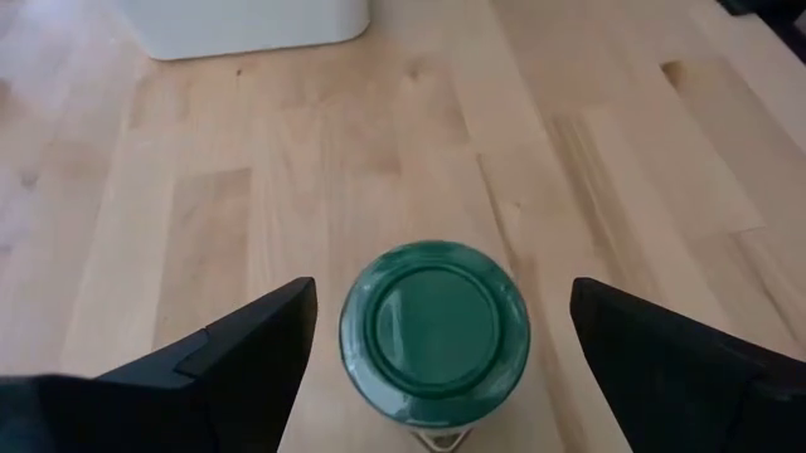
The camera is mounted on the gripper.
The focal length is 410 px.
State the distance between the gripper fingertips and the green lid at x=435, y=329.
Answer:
Around 16 mm, I'd say.
